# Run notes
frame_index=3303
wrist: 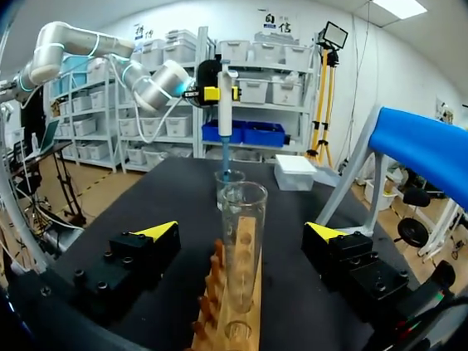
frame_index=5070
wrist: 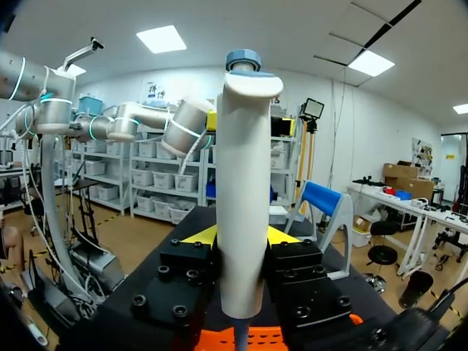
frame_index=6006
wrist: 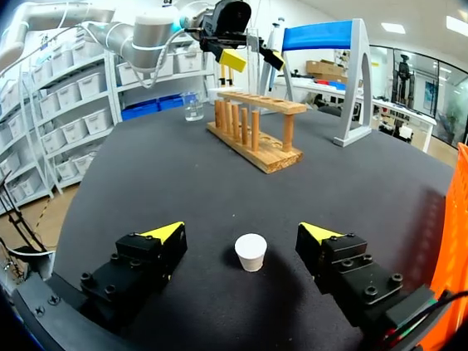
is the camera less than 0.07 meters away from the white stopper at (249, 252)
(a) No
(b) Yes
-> a
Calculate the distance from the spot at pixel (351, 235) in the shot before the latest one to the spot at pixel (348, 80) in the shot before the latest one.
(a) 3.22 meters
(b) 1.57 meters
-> a
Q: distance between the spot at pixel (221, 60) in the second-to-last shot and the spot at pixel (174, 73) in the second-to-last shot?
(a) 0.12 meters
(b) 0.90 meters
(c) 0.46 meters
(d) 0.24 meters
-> b
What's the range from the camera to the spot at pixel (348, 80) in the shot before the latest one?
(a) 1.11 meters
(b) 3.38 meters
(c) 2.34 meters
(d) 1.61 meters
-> c
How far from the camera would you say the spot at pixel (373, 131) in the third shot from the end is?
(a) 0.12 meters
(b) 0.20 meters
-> b
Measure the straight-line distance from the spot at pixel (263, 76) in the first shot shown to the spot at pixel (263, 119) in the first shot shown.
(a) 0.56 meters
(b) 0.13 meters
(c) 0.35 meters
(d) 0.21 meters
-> a
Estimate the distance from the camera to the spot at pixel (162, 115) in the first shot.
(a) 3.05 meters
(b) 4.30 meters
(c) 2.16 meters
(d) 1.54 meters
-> c
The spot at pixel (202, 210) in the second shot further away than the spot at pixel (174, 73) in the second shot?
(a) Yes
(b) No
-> b
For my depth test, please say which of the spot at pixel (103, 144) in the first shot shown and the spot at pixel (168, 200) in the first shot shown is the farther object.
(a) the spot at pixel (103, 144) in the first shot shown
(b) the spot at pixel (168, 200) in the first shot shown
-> a
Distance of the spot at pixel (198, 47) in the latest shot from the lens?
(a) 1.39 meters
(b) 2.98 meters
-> a
